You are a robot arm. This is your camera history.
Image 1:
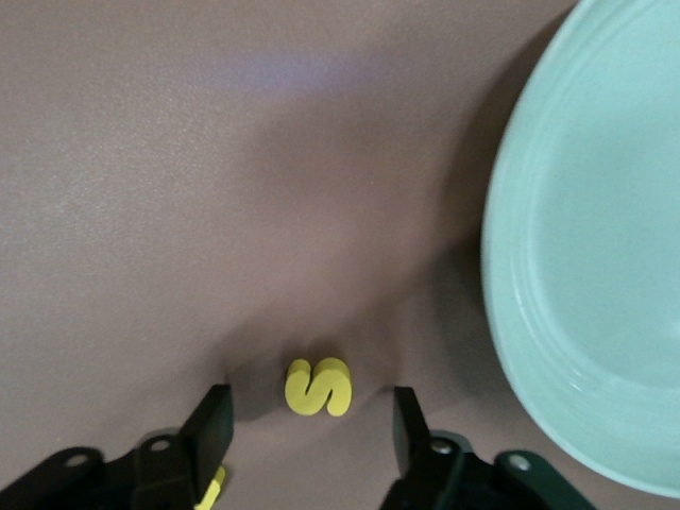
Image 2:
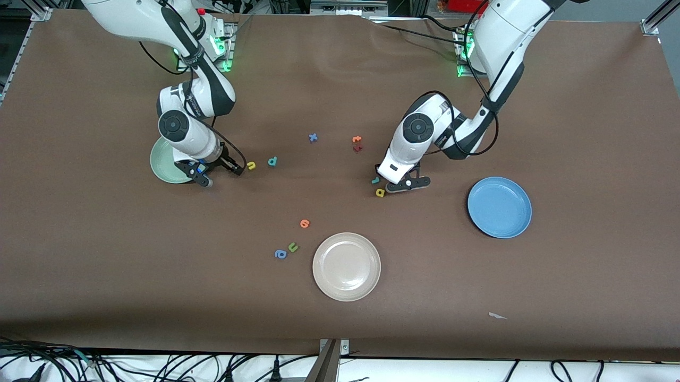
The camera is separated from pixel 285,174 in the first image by 13.4 centimeters.
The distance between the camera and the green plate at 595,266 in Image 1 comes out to 14.2 centimeters.
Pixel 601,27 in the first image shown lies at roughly 11.6 centimeters from the camera.
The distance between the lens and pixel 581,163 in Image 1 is 13.3 centimeters.
